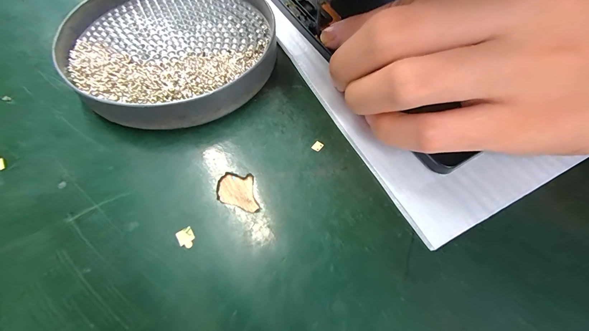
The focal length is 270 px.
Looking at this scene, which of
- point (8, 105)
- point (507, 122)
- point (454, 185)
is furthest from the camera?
point (8, 105)

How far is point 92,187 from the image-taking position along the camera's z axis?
123 mm

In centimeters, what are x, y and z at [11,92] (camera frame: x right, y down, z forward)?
(-15.5, -4.0, 15.0)

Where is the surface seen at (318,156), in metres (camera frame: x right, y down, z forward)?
(0.012, -0.004, 0.133)

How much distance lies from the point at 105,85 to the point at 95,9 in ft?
0.221

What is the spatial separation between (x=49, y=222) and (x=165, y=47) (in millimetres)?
105

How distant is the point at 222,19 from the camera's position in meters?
0.172

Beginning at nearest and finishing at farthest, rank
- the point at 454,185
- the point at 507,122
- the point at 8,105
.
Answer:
1. the point at 507,122
2. the point at 454,185
3. the point at 8,105

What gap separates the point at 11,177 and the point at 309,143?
0.449 feet

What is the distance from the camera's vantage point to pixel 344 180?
0.417ft

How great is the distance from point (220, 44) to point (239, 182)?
0.088m

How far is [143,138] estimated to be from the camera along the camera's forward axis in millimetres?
139

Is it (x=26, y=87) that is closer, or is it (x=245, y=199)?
(x=245, y=199)

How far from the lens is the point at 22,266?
102 millimetres

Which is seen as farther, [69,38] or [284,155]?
[69,38]

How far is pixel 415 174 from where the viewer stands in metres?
0.128

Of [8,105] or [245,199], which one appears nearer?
[245,199]

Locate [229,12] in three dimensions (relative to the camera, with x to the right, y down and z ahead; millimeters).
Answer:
(-42, -98, 175)

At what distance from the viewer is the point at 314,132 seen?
0.140 metres

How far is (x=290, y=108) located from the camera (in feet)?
0.479

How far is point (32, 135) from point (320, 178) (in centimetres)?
14.3

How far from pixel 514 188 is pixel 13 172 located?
8.96 inches

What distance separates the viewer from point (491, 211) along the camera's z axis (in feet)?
0.385
